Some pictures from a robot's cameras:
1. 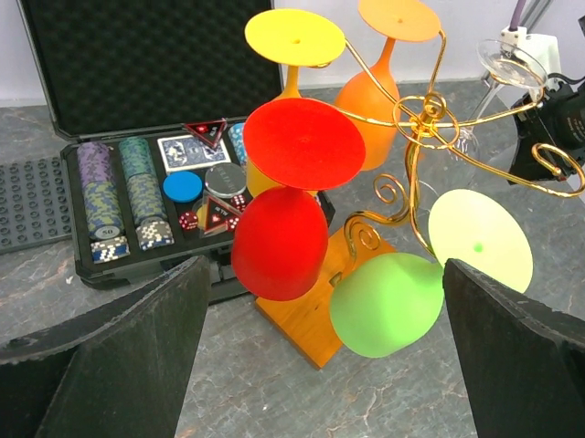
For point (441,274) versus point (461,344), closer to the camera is point (461,344).
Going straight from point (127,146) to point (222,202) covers 15 centimeters.
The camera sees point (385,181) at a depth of 69 centimeters.
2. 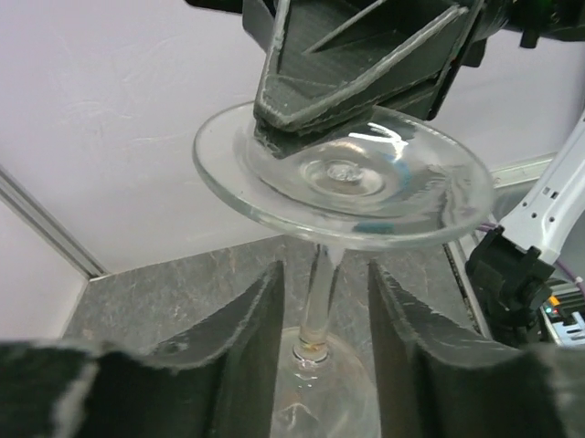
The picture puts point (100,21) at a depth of 57 centimeters.
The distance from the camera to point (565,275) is 52 centimeters.
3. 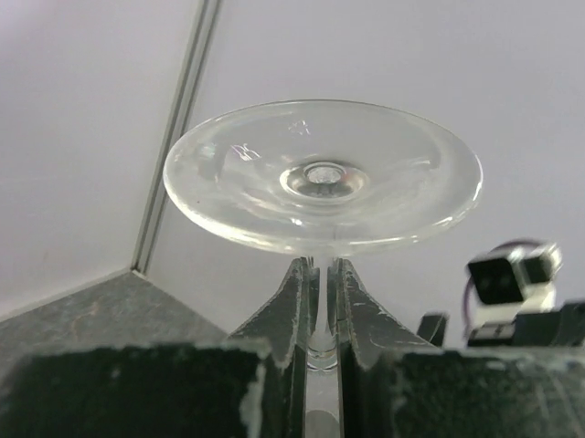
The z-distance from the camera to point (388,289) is 70 centimeters.
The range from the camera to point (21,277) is 71 centimeters.
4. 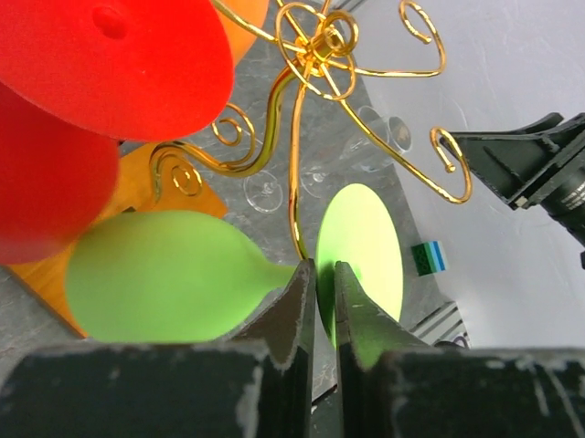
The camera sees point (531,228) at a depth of 71 centimeters.
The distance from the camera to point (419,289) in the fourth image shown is 77 centimeters.
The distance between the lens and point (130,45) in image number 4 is 12 centimeters.
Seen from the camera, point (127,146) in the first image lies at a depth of 57 centimeters.
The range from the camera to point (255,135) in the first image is 24 centimeters.
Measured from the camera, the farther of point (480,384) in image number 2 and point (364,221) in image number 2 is point (364,221) in image number 2.
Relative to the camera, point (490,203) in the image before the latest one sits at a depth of 60 centimeters.
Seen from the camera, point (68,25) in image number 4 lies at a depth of 11 centimeters.
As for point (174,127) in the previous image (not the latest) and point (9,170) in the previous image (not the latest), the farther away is point (174,127) in the previous image (not the latest).
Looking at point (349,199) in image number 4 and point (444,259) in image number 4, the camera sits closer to point (349,199) in image number 4.
